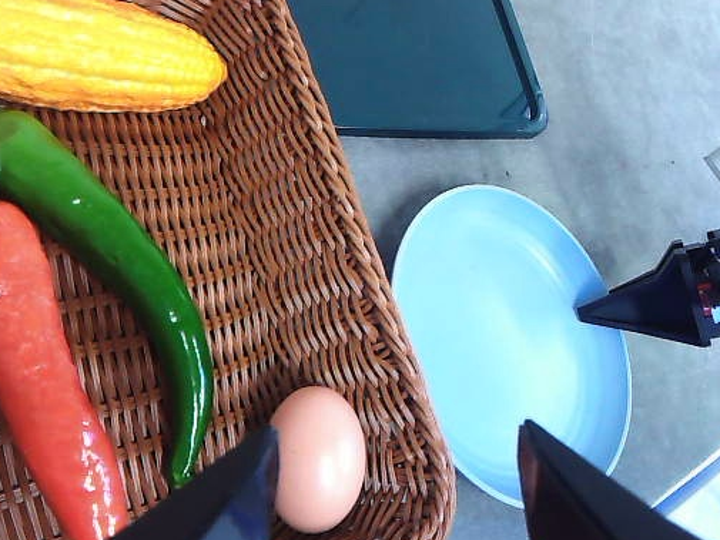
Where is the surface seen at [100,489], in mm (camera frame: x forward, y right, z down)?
(229, -89, 76)

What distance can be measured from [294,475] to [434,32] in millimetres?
350

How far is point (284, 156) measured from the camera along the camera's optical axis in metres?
0.315

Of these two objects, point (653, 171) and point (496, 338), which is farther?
point (653, 171)

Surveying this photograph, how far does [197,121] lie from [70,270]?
0.103 m

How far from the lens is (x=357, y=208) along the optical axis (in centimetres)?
30.2

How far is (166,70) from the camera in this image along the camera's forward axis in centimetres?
29.2

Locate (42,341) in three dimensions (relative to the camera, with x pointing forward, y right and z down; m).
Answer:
(0.232, -0.109, 0.025)

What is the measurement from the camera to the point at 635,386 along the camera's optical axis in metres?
0.475

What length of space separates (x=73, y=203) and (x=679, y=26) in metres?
0.749

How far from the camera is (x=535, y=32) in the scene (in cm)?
56.8

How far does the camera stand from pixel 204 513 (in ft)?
0.299

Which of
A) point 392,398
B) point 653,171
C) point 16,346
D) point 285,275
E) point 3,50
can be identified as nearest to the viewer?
point 16,346

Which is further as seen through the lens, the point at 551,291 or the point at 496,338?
the point at 551,291

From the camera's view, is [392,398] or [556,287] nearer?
[392,398]

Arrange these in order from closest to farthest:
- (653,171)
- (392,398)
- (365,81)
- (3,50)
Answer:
(3,50) → (392,398) → (365,81) → (653,171)

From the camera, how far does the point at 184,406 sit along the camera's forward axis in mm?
262

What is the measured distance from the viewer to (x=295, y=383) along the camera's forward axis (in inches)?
12.13

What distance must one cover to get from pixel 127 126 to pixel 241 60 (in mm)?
63

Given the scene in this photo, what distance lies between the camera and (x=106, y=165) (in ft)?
0.990

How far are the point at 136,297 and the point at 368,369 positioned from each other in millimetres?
102

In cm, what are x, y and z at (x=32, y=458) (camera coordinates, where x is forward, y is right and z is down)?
(22.5, -10.9, 6.3)

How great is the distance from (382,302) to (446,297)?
115 mm
